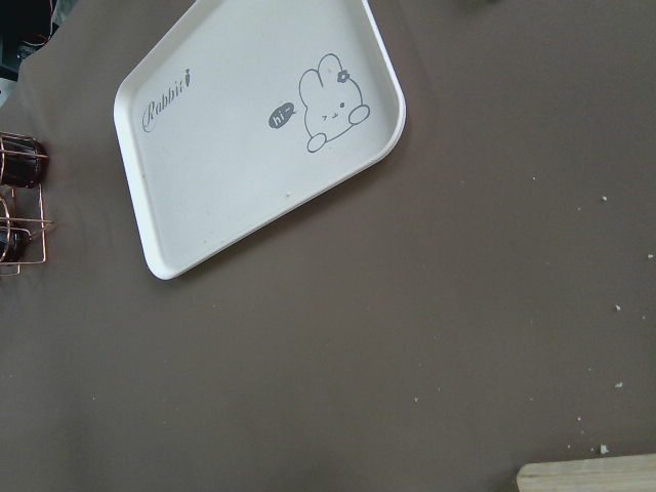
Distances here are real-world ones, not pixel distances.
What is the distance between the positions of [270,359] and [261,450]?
0.079m

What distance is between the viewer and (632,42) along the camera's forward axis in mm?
244

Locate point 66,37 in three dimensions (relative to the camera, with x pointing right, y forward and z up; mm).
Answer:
(-337, 605, 265)

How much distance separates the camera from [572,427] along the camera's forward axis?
0.260 meters

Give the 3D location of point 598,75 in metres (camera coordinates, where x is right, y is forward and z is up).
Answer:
(0.144, 0.253, 0.091)

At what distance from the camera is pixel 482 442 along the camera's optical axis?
290 millimetres

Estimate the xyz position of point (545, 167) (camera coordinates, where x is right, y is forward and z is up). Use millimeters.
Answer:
(123, 269, 44)

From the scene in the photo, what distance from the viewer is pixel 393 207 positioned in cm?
32.6

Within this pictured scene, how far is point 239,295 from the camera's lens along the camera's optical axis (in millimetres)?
416

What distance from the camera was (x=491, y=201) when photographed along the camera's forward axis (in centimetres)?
28.7

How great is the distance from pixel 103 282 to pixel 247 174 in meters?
0.263

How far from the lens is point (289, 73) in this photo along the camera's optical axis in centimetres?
37.8

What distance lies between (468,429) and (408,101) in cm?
21.5

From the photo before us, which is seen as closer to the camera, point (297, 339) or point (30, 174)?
point (297, 339)

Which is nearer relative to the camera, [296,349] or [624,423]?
[624,423]

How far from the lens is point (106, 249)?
0.546m

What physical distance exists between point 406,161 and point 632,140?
0.129m

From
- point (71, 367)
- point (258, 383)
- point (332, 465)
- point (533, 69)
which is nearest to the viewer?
point (533, 69)

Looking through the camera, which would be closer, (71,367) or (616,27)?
(616,27)

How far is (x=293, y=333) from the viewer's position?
379mm

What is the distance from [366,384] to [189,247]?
0.219 m

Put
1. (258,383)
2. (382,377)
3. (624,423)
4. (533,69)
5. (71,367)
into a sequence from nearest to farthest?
(624,423)
(533,69)
(382,377)
(258,383)
(71,367)

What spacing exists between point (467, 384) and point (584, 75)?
0.626 feet
